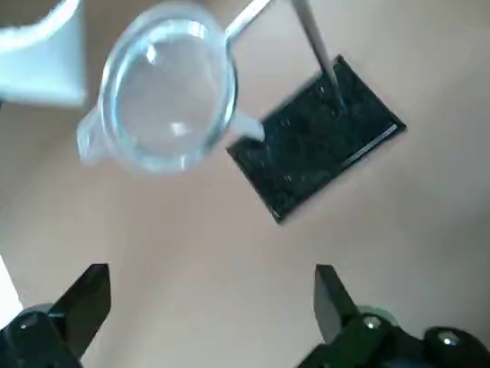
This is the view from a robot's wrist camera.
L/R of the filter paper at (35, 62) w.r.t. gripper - left
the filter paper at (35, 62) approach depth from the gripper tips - 6 cm
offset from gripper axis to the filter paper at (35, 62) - 11 cm to the left; 10 cm up
